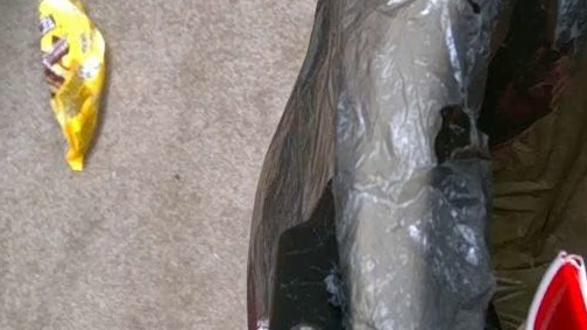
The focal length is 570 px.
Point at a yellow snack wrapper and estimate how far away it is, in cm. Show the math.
Location: (73, 75)
Edges: (47, 81), (106, 76)
Span in the image = √((106 − 47)² + (81 − 76)²) = 59 px
Physical span ≈ 7.0 cm
Distance = focal length × physical span / span in the image = 570 × 7.0 / 59 = 67.6 cm
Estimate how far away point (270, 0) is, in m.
0.715
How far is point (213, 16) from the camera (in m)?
0.706
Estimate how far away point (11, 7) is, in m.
0.734
